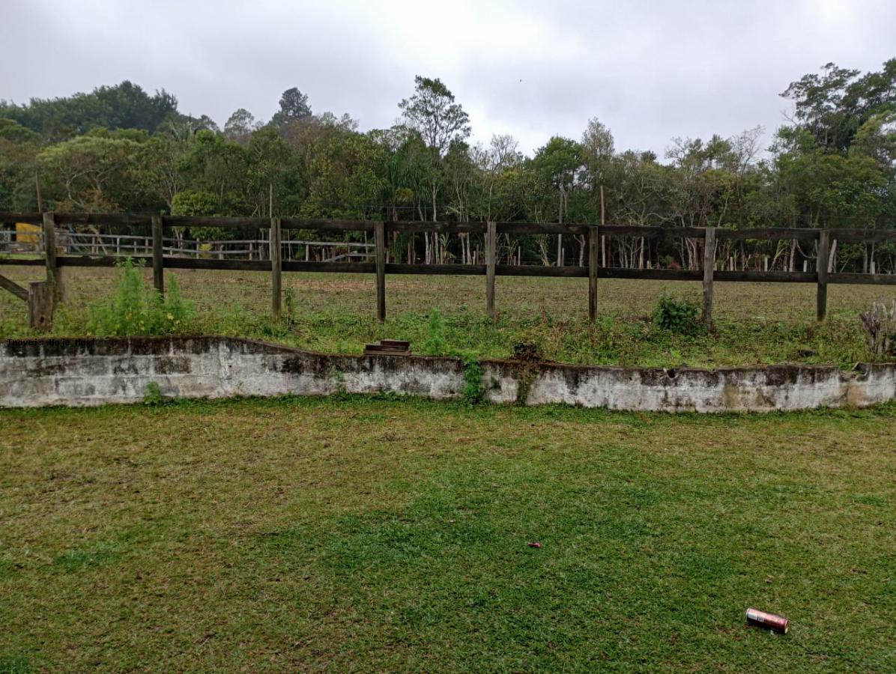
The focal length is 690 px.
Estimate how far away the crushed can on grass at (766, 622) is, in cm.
295.3
